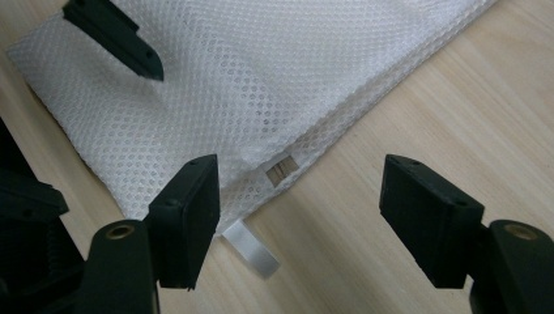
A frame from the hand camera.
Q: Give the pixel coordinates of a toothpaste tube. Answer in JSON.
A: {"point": null}
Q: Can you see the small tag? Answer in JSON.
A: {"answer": true}
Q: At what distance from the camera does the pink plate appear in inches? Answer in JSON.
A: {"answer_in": null}
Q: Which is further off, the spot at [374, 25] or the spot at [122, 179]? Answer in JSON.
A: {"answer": "spot at [374, 25]"}
